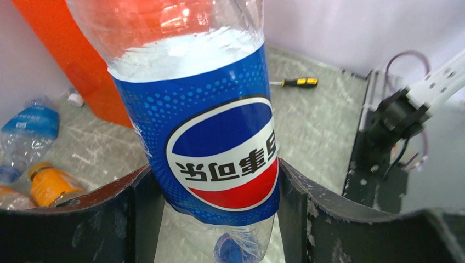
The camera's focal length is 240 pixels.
> Work out how far the gripper fingertips are from the orange-tinted bottle located at x=55, y=187. Use a full sentence.
The Euclidean distance from the gripper fingertips to the orange-tinted bottle located at x=55, y=187 is 0.395 m.
